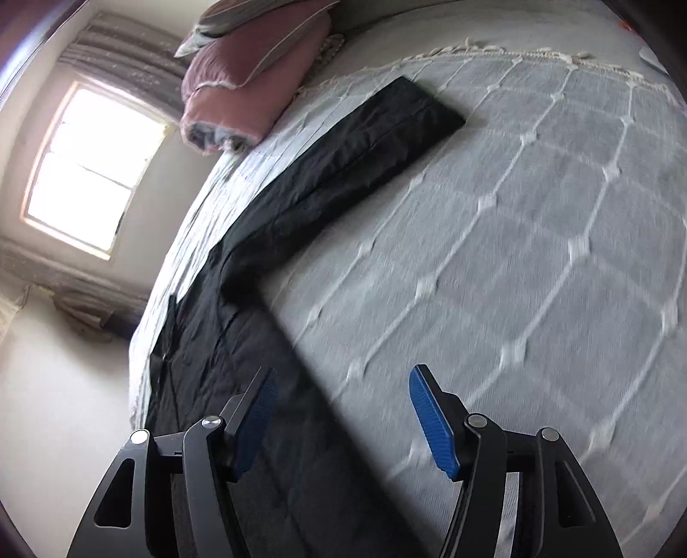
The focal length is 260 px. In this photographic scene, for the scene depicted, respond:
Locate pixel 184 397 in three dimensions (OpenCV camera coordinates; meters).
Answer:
(-0.268, 0.161, 0.369)

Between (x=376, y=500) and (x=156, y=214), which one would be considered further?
(x=156, y=214)

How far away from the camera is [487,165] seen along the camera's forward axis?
0.520 feet

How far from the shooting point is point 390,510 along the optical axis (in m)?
0.125

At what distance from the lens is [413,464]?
0.435 feet

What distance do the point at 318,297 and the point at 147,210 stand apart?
2.422 meters

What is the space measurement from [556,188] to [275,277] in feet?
0.915

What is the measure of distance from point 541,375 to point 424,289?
0.091 m

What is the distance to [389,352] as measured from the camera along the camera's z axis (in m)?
0.171

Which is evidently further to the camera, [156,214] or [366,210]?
[156,214]

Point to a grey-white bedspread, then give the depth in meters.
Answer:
[537,258], 0.121 meters

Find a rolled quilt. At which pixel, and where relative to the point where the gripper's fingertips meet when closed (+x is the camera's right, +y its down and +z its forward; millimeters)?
[253, 85], offset (-242, -604, 371)

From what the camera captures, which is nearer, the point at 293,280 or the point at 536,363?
the point at 536,363

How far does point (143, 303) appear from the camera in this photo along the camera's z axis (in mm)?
1954

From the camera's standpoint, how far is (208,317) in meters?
0.360

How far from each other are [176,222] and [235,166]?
1.741m

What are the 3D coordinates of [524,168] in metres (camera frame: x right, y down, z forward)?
(0.124, -0.091, 0.137)

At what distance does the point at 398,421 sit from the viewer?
0.149m

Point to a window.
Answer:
(95, 163)

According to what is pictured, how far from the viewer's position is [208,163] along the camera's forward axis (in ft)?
6.092

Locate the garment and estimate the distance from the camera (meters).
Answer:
[223,344], 0.294 meters
